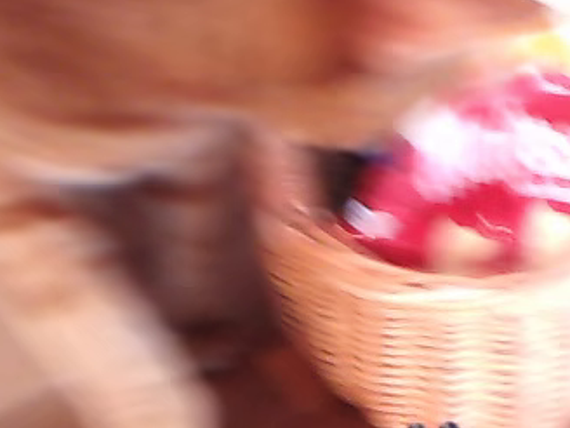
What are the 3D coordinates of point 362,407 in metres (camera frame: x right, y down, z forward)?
(0.038, 0.097, 0.387)

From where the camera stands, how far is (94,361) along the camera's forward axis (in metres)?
0.333

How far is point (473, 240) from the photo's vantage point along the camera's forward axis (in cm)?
33.2

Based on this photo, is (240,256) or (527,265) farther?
(240,256)

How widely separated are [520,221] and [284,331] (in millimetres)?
186

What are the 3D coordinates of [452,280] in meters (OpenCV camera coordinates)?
(0.068, 0.027, 0.315)

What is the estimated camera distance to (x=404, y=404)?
0.355 m

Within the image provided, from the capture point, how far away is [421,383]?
1.117ft

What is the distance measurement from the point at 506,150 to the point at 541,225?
0.116 ft

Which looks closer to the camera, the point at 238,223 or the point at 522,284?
the point at 522,284

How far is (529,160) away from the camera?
329mm

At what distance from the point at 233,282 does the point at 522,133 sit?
17.7 centimetres

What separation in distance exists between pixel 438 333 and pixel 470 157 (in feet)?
0.251

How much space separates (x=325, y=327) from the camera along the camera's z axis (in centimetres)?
36.9

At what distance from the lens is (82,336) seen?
331mm

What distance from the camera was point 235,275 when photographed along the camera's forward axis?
1.404ft

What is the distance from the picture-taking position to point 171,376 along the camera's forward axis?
1.116 ft

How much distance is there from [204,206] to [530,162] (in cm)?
15.5

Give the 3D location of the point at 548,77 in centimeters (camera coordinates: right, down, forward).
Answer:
(11.4, -6.0, 33.4)

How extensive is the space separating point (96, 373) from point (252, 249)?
11.7cm
